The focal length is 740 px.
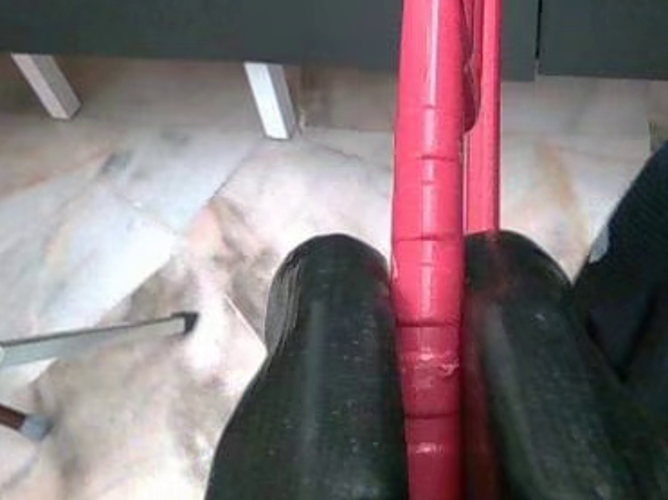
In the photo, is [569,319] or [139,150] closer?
[569,319]

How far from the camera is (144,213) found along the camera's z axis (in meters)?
1.069

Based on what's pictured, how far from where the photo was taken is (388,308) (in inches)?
2.83

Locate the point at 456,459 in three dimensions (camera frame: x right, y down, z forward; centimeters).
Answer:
(1.2, 2.1, 7.2)

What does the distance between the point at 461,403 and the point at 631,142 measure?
1.017m

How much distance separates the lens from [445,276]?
77 millimetres

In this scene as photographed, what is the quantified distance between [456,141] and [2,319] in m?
1.037

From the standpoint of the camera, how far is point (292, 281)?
7.7 cm

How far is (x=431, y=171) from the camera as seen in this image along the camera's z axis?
76 millimetres

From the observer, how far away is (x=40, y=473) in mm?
855

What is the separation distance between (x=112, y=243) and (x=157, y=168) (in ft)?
0.478

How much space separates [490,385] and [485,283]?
0.044 ft

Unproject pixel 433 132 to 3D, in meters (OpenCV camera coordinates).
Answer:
(0.011, -0.013, 0.077)

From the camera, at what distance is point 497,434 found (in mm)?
62

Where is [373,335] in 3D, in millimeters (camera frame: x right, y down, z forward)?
(4, 8, 67)

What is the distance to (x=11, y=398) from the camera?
3.020 ft

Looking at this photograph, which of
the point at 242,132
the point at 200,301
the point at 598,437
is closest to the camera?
the point at 598,437

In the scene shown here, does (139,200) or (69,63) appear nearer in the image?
(139,200)

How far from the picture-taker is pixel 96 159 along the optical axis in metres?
1.158

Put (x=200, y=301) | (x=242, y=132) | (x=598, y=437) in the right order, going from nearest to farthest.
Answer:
1. (x=598, y=437)
2. (x=200, y=301)
3. (x=242, y=132)

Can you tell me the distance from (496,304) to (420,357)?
11 millimetres

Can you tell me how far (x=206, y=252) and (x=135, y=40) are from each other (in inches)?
11.44

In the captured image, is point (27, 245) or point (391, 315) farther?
point (27, 245)
